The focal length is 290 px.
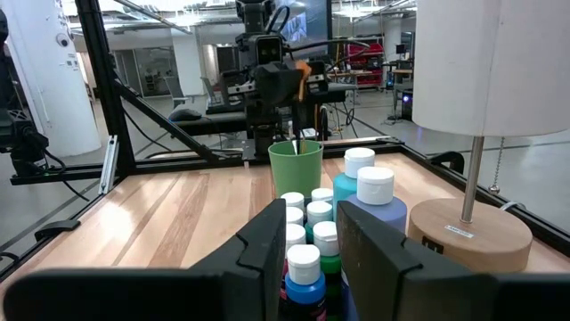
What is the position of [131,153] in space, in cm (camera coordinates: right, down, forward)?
(-39.6, -2.0, 73.2)

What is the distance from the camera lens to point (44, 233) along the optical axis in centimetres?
49.3

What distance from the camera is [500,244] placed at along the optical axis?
336 mm

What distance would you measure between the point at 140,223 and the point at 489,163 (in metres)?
2.740

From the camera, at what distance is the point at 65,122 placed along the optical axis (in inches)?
128.13

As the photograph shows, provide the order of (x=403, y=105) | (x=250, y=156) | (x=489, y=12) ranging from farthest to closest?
1. (x=403, y=105)
2. (x=250, y=156)
3. (x=489, y=12)

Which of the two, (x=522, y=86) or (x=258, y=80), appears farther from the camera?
(x=258, y=80)

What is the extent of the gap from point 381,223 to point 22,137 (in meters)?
0.941

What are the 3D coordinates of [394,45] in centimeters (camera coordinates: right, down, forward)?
(189.5, -203.3, 503.0)

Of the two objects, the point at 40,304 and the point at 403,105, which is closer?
the point at 40,304

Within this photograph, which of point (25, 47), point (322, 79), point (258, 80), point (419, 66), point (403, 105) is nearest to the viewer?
point (419, 66)

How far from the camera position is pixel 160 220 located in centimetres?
50.6

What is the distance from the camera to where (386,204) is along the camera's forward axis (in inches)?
8.59

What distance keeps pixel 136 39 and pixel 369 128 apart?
3.694 meters

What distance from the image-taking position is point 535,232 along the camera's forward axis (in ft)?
1.334

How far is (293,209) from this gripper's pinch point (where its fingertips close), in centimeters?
19.5

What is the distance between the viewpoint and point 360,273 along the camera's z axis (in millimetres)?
81

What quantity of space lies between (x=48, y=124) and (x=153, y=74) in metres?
1.699

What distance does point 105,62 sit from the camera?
66.7 cm

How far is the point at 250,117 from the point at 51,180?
0.542 metres

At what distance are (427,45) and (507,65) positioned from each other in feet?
0.260

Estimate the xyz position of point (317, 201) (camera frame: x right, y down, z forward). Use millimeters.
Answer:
(34, 43, 316)

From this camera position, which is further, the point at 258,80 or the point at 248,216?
the point at 248,216

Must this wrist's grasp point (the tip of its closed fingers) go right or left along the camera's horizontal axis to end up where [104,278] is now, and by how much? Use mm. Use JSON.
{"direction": "left", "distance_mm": 33}

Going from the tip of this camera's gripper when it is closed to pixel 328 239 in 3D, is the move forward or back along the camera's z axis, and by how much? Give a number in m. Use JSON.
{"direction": "forward", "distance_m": 0.145}

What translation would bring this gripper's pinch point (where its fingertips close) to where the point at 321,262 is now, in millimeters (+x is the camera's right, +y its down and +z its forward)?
(21, 73, 152)

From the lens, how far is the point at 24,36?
2927 mm
